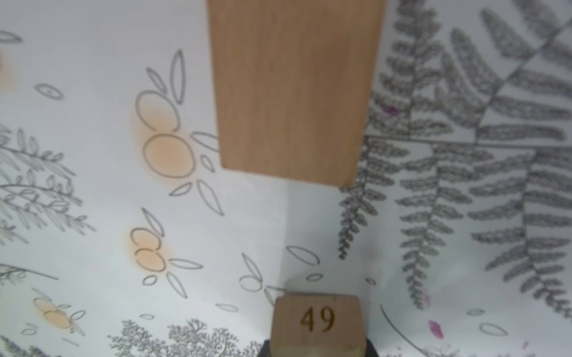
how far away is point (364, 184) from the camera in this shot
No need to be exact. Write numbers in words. seven centimetres
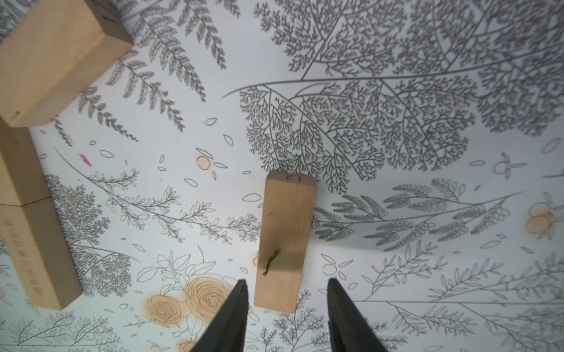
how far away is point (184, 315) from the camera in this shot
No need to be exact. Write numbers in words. fifteen centimetres
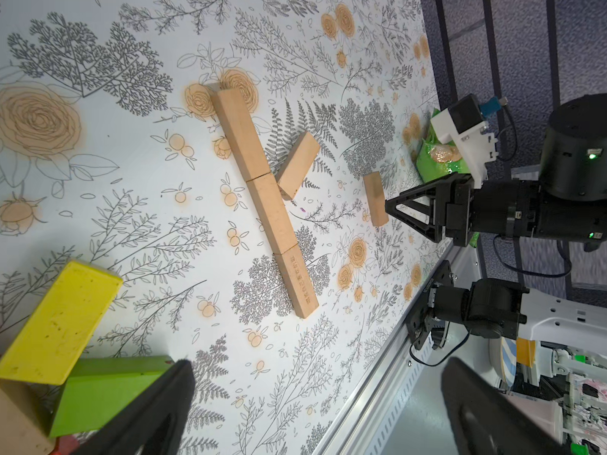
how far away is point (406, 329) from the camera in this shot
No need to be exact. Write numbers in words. forty-five centimetres
